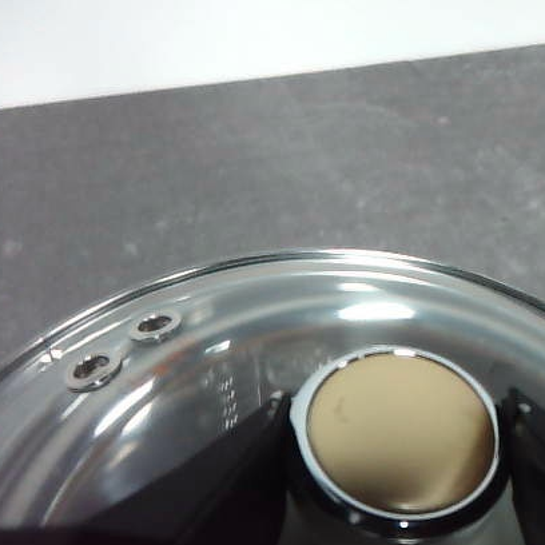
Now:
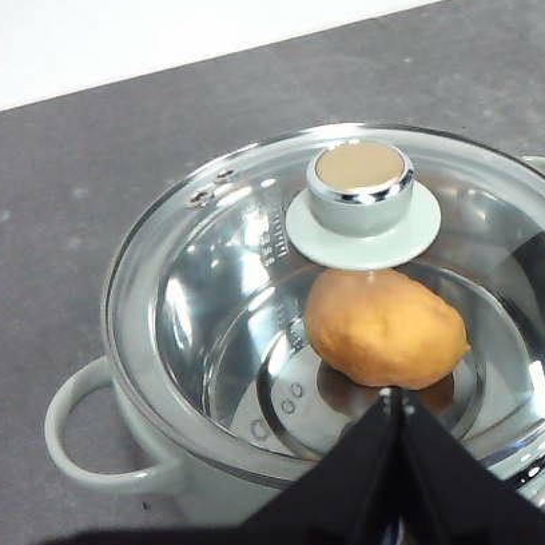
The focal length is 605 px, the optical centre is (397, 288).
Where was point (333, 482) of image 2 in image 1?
on the gripper
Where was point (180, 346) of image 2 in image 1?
out of view
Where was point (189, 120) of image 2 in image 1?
[169, 164]
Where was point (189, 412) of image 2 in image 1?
out of view
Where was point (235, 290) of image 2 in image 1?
hidden
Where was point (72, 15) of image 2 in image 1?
[44, 14]
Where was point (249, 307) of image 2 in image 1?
hidden
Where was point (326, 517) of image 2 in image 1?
on the gripper
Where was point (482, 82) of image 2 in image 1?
[529, 162]
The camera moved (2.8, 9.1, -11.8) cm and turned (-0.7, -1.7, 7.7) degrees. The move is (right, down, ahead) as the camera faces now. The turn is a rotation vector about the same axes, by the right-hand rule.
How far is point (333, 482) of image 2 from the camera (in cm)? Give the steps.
In image 1: it moves with the camera, so can't triangulate
Estimated depth ≈ 9.0 cm
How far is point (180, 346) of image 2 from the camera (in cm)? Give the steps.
In image 1: out of view, so can't triangulate
Estimated depth ≈ 30.3 cm
